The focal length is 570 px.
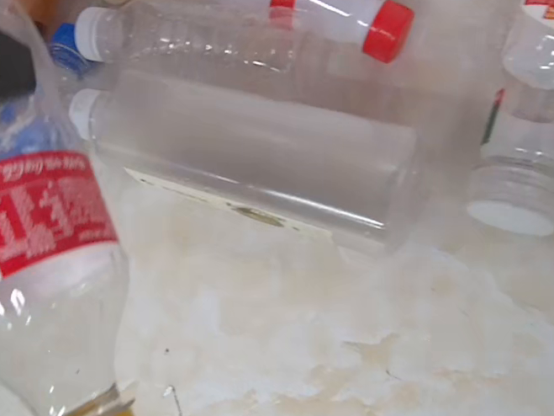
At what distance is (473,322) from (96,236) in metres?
0.210

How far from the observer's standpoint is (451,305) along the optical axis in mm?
306

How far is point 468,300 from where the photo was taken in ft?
1.003

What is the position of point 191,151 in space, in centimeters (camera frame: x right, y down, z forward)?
(-4.9, -2.9, 30.1)

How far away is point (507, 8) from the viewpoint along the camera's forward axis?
1.128 feet

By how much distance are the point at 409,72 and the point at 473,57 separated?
0.034 metres

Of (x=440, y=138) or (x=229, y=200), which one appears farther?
(x=440, y=138)

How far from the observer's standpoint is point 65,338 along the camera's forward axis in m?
0.155

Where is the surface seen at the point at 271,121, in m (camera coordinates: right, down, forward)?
(-0.006, -0.042, 0.296)

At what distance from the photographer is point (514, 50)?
0.970 ft

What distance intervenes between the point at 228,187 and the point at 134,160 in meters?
0.058

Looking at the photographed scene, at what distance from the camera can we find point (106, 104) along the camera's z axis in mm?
337

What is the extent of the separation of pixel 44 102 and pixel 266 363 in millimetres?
192

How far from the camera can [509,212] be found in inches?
10.94

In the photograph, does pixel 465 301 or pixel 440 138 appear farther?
pixel 440 138

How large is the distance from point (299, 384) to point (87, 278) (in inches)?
7.08

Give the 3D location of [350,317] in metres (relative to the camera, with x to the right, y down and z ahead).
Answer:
(0.037, 0.055, 0.314)

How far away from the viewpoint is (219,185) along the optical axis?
0.295 m

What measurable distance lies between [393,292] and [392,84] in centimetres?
11.4

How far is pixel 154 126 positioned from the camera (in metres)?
0.310
